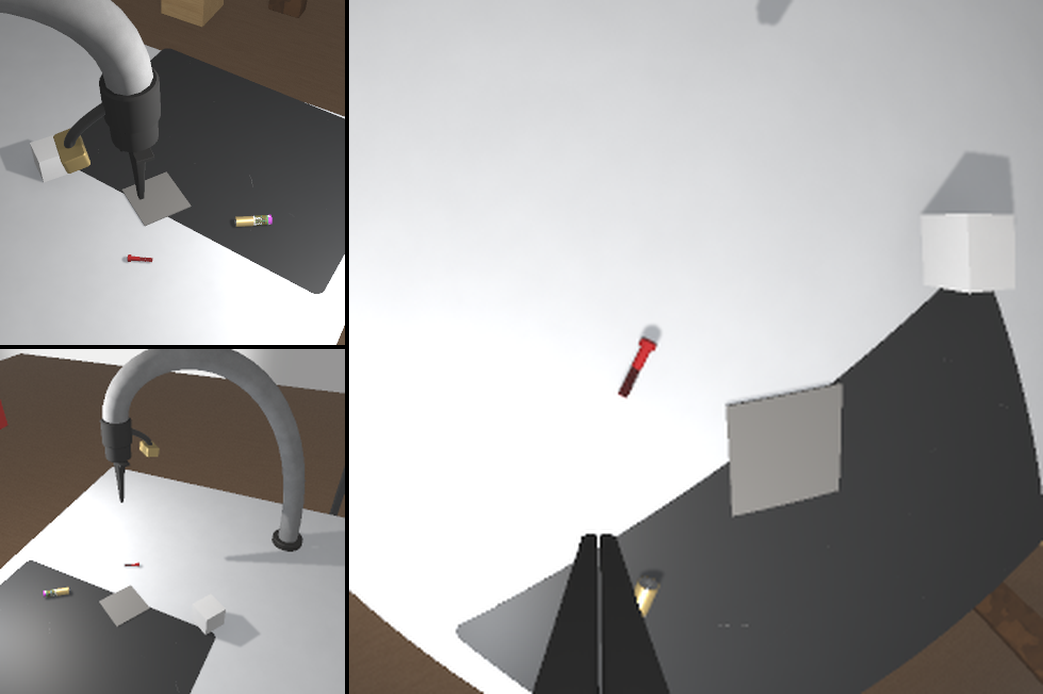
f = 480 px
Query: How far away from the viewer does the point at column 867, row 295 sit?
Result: 36.4 cm
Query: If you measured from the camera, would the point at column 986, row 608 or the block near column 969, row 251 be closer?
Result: The block near column 969, row 251
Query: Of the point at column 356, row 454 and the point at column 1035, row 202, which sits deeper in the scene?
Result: The point at column 1035, row 202
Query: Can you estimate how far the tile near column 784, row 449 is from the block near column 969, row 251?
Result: 20.6 cm
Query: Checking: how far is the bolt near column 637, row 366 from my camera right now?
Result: 32.4 cm
